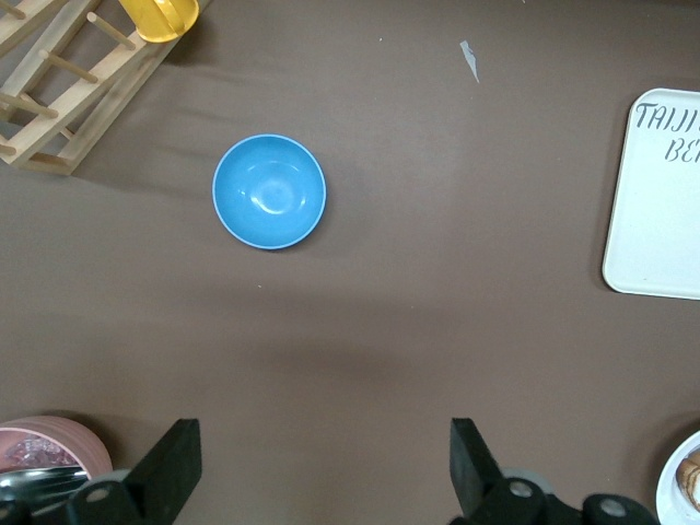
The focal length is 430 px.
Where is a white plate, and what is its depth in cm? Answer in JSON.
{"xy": [652, 252], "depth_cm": 56.7}
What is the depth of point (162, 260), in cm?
56.3
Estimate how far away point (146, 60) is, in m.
0.513
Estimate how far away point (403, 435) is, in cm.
59.8
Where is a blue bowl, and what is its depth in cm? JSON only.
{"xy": [268, 188], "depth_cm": 53.9}
